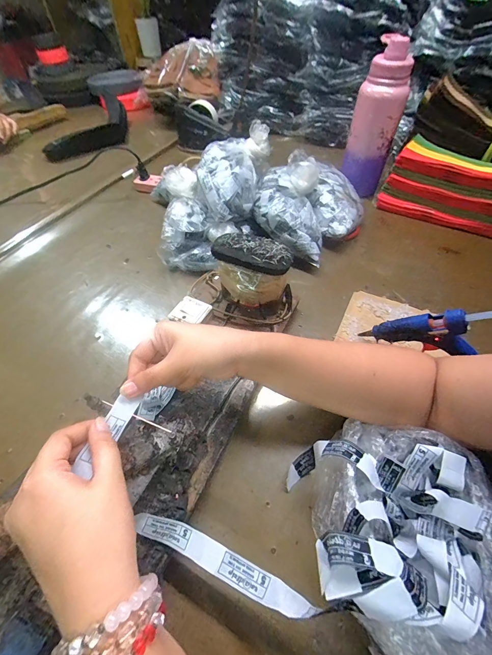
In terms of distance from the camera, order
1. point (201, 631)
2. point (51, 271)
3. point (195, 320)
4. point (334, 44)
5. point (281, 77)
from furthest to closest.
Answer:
point (281, 77)
point (334, 44)
point (51, 271)
point (195, 320)
point (201, 631)

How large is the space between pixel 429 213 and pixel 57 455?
726mm

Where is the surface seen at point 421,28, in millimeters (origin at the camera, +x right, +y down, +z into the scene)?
(357, -609, 591)

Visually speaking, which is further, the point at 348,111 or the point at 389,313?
the point at 348,111

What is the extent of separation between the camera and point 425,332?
13.93 inches

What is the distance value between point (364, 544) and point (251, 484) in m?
0.141

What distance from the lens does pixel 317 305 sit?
47.6cm

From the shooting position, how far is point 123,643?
154mm

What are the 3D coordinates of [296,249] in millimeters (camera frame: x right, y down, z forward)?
(87, -136, 504)

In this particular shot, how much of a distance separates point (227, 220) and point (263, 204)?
71 mm

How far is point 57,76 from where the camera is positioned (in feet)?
3.846

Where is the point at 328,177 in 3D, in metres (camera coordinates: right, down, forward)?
(0.164, -0.300, 0.579)

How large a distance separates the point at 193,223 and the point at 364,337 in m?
0.350

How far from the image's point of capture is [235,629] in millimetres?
248

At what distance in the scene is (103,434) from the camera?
9.00 inches

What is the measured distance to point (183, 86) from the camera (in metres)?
0.854

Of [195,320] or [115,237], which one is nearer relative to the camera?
[195,320]

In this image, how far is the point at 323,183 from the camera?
56.4cm

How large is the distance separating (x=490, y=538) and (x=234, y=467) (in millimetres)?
225

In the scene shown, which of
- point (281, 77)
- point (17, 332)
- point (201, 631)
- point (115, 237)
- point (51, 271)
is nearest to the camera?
point (201, 631)

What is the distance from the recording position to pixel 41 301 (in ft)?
1.615

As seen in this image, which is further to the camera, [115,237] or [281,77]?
[281,77]

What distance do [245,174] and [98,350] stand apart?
378mm
